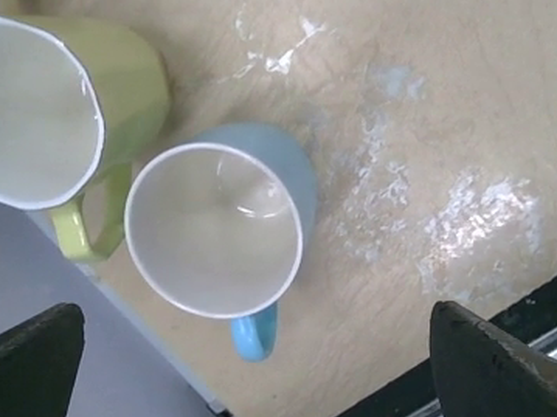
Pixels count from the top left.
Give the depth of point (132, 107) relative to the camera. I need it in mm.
approx. 284 mm
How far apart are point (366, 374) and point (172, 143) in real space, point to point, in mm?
approx. 194 mm
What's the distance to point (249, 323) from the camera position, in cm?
approx. 28.5 cm
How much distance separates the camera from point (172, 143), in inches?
approx. 14.6 in
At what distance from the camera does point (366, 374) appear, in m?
approx. 0.394 m
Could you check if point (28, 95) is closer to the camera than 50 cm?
yes
